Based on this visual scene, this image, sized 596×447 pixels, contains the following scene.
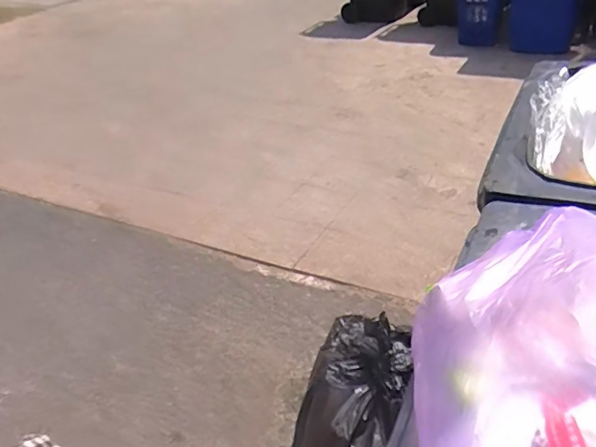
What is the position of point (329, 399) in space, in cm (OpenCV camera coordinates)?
(7.7, 43.5, 133.0)

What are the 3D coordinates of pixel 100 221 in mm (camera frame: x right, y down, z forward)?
(-820, -7, 2324)

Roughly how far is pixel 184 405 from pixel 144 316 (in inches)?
17.22

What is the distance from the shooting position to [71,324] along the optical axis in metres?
1.939

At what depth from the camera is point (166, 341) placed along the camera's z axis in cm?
187.0

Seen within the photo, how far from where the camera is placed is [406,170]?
2546mm

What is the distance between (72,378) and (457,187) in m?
1.720

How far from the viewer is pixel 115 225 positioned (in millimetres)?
2339

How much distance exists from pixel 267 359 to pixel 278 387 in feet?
0.490

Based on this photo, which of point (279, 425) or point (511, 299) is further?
point (279, 425)

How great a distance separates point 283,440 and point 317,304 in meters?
0.527

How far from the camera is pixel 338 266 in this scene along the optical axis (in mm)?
2150

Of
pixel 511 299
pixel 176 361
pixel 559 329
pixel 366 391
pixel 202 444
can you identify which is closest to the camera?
pixel 559 329

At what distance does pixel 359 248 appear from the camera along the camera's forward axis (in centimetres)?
218.5

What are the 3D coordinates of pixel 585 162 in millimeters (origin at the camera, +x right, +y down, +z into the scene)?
(454, -97, 818)

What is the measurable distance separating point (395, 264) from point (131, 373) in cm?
105.7

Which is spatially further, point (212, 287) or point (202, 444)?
point (212, 287)

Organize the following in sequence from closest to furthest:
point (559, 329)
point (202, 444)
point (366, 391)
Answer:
point (559, 329) → point (366, 391) → point (202, 444)

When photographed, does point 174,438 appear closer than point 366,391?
No

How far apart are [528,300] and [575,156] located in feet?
1.825

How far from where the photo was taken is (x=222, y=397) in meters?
1.678

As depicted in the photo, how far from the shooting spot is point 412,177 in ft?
8.366

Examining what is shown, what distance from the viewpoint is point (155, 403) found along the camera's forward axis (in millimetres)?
1687
